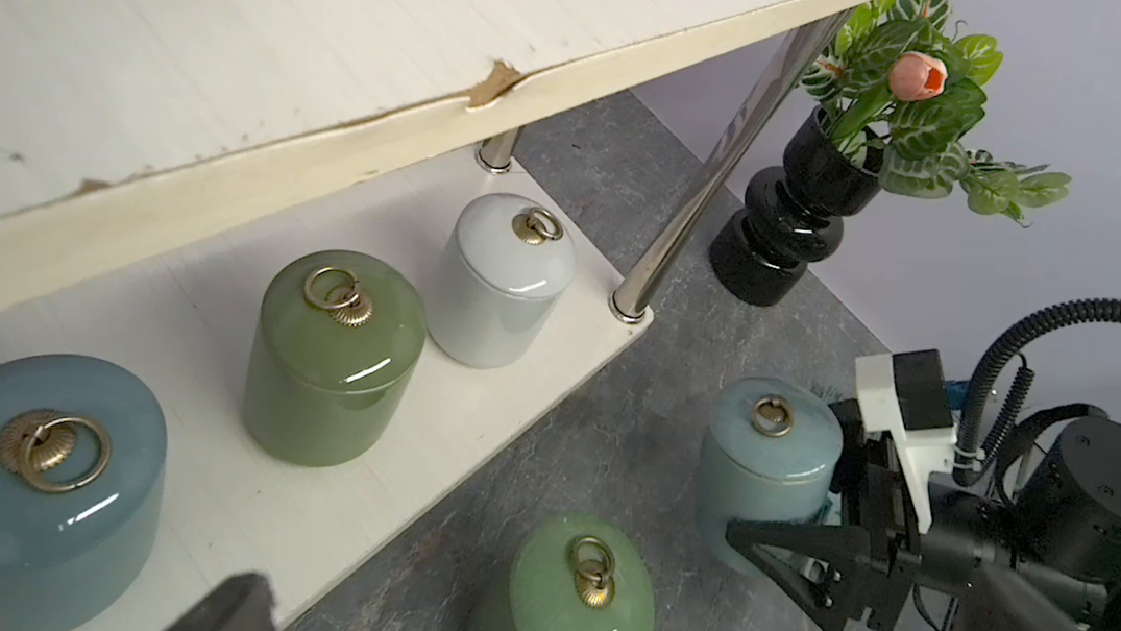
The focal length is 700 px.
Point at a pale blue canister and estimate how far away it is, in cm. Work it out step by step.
Position in the image: (769, 463)
Opposite edges: (701, 462), (829, 490)
Span in the image = sqrt((829 - 701)^2 + (490 - 462)^2) = 131 px
True span ≈ 7.2 cm
Distance from the camera = focal length * true span / span in the image = 700 * 7.2 / 131 = 38.5 cm
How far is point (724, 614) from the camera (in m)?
0.476
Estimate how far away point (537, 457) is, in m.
0.490
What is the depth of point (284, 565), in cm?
32.1
